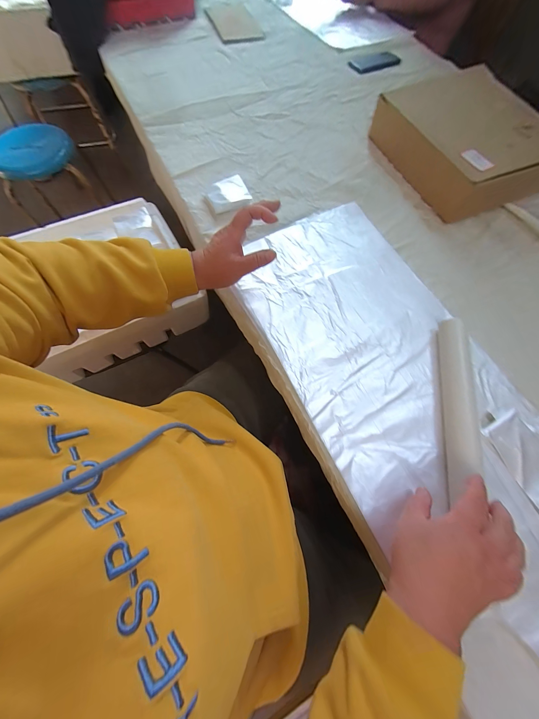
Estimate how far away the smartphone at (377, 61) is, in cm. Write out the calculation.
Opposite edges: (350, 68), (398, 56)
Real size across the view ≈ 13.6 cm
Apparent size = √((398 - 350)² + (68 - 56)²) = 49 px
Focal length ≈ 250 px
Depth = focal length × real size / apparent size = 250 × 13.6 / 49 = 69.4 cm
